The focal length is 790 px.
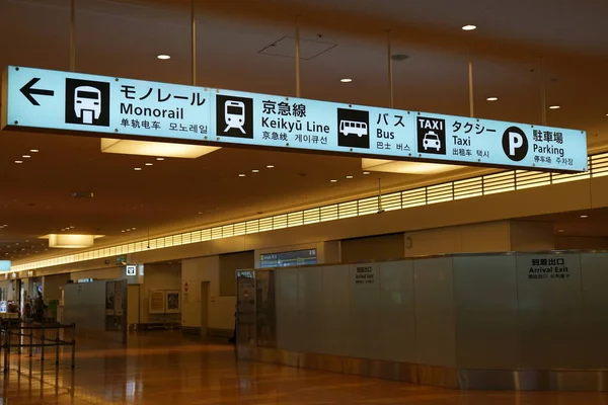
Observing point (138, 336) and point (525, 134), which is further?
point (138, 336)

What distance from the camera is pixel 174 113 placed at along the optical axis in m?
7.43

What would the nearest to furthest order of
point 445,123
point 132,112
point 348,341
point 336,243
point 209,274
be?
1. point 132,112
2. point 445,123
3. point 348,341
4. point 336,243
5. point 209,274

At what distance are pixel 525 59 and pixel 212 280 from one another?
23.1 meters

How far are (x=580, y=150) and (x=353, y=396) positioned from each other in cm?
491

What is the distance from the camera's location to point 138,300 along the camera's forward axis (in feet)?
127

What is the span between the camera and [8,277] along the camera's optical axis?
70.8 m

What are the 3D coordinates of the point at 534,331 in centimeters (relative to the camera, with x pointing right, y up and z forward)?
(374, -209, 1276)

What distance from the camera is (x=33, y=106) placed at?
6836 mm

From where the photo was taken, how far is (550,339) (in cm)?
1269

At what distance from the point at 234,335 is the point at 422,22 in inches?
806

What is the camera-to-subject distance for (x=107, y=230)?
36125 mm

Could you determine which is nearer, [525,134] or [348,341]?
[525,134]

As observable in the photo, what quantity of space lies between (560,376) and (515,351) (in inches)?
30.8

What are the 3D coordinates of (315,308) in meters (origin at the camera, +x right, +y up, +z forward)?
(0.25, -2.28, 16.92)

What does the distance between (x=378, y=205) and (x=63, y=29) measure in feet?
51.0

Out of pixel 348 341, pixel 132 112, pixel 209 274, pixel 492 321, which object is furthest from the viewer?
pixel 209 274

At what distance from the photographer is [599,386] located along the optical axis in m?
12.4

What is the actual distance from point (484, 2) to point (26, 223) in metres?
26.8

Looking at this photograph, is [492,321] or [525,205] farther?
[525,205]

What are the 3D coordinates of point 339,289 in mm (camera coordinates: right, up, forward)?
(740, -1782, 16188)

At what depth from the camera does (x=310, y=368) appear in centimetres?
1664

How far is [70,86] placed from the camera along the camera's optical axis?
22.9 feet
